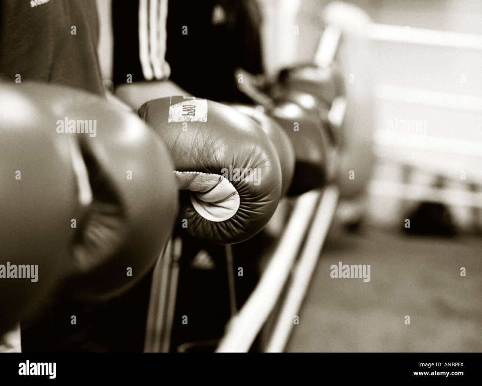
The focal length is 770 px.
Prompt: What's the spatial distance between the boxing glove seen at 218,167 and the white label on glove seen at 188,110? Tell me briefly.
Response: Looks like 8.4 centimetres.

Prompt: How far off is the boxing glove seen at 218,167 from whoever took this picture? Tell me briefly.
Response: Roughly 92.7 centimetres from the viewpoint.

